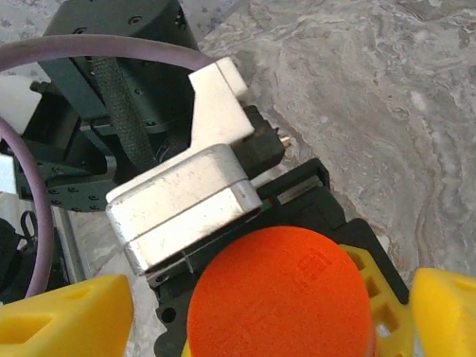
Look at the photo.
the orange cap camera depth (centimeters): 9
